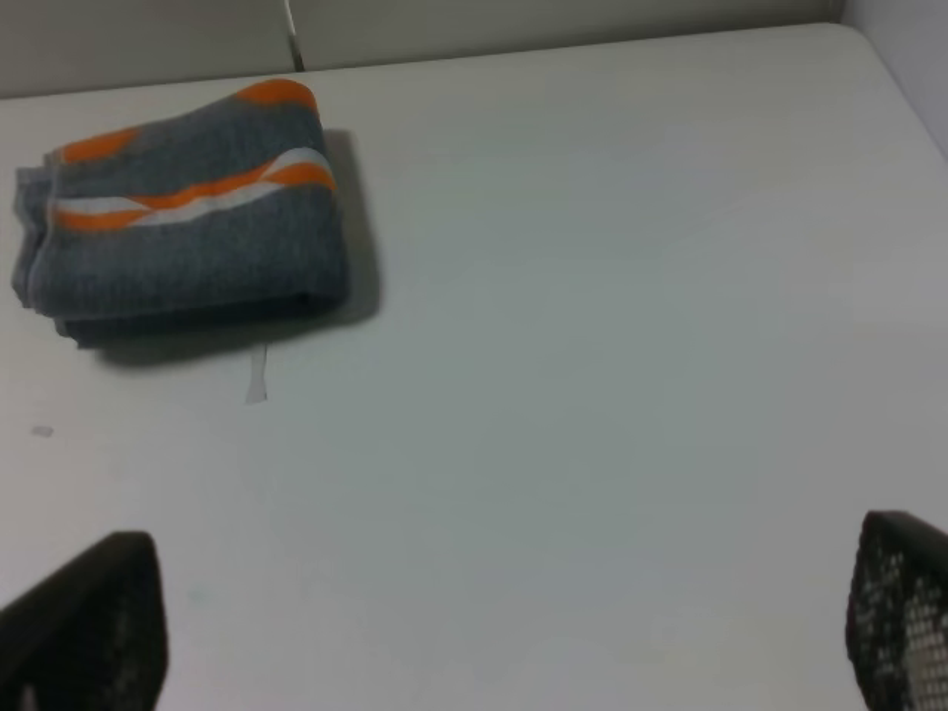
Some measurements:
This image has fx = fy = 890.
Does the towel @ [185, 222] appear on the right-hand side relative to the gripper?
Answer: no
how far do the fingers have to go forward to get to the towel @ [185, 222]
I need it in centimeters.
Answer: around 39.4 cm
